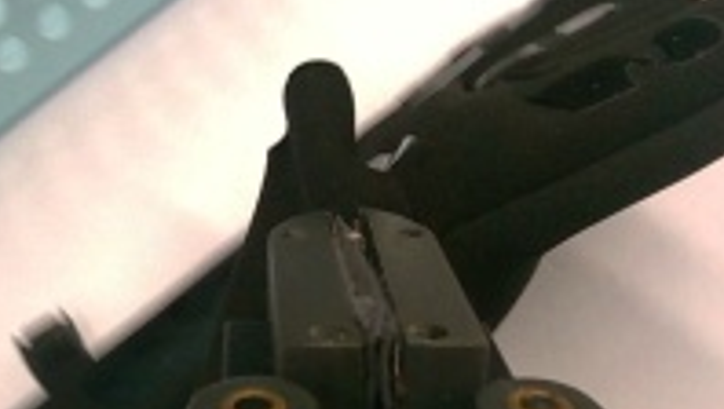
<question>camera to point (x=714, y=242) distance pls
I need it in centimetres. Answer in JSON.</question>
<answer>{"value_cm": 19.1}</answer>
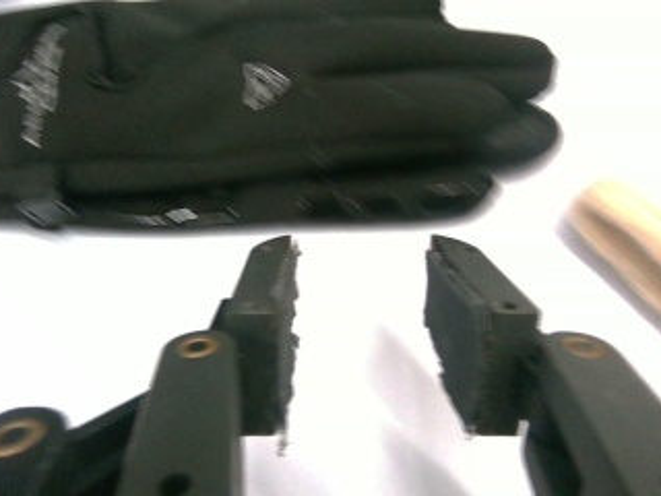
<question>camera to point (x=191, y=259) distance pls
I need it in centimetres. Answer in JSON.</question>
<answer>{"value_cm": 14.9}</answer>
